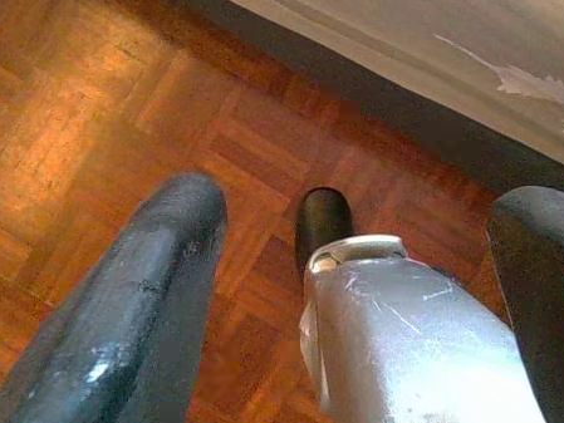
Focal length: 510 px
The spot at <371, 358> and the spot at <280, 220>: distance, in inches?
Roughly 20.0 in in a straight line.
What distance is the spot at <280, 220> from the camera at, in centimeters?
Around 65.8 cm.
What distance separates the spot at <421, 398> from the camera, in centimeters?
That's 13.0 cm.
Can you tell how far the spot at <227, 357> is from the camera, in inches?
It's about 26.5 in away.
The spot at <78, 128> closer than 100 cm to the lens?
yes
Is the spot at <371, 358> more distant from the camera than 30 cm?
no
